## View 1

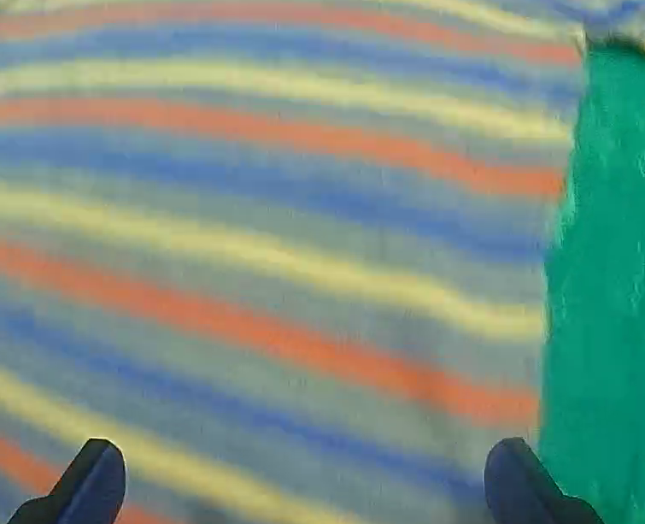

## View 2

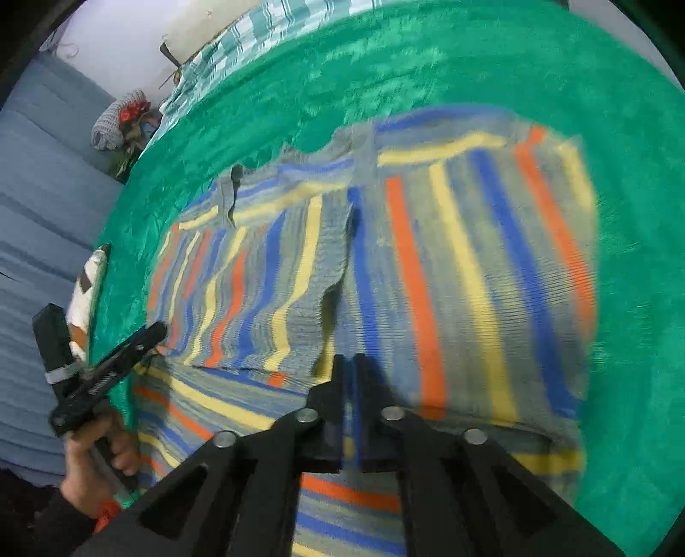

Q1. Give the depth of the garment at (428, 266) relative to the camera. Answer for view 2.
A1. Roughly 103 millimeters

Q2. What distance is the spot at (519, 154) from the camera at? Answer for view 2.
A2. Roughly 93 millimeters

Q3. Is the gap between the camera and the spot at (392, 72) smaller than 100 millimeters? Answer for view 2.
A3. No

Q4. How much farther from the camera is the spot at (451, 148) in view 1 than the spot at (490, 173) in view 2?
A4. 77 millimeters

